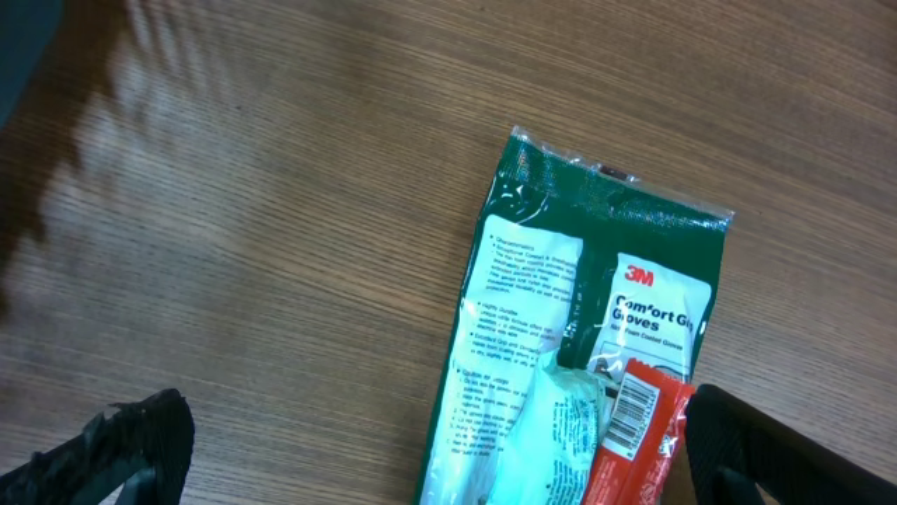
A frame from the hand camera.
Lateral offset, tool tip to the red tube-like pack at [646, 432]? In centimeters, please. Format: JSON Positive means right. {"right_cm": 8.2}
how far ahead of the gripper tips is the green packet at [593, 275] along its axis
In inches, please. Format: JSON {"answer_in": 5.1}
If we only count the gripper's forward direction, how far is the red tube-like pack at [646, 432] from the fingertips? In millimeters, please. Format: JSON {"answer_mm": 64}
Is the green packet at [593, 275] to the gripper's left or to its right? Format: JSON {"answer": "right"}
